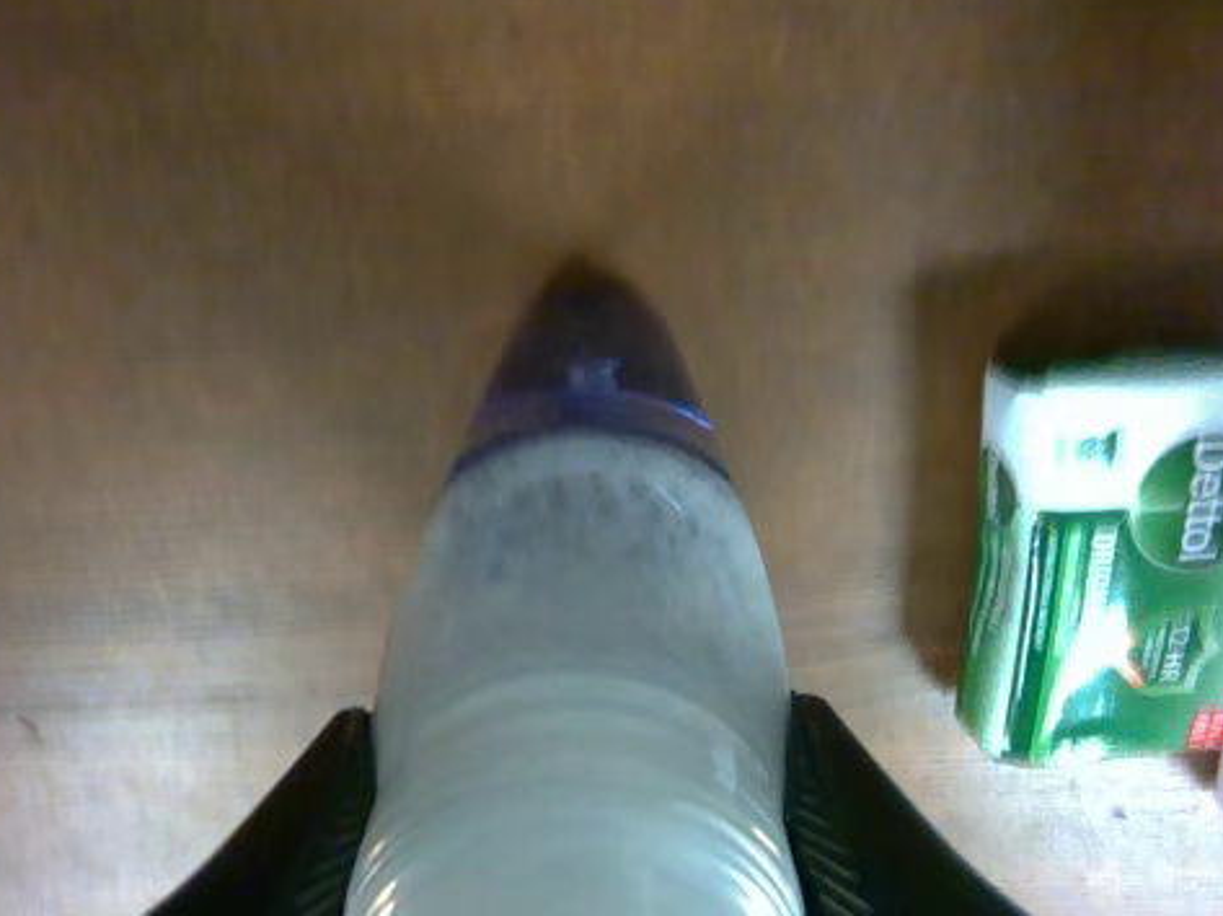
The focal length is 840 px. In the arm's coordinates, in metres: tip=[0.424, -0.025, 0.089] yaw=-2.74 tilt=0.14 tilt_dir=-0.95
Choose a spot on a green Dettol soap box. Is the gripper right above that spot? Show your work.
Green Dettol soap box: at (1138, 448)
Going straight down, the gripper lands at: (599, 465)
Error right in the image ≈ 0.102 m
Error up in the image ≈ 0.015 m
Image right, in the arm's axes = (cos(yaw), sin(yaw)) = (cos(-2.74), sin(-2.74)) = (-0.920, -0.391)
Image up, in the arm's axes = (-sin(yaw), cos(yaw)) = (0.391, -0.920)
Move = error right × image right + error up × image up = 0.102 × (-0.920, -0.391) + 0.015 × (0.391, -0.920) = (-0.088, -0.054) m
Target = tip + move = (0.424, -0.025) + (-0.088, -0.054) = (0.336, -0.079) m
Distance to move = √((-0.088)² + (-0.054)²) = 0.103 m
Lined up (within 0.02 m)? 0.103 ≥ 0.02, so no
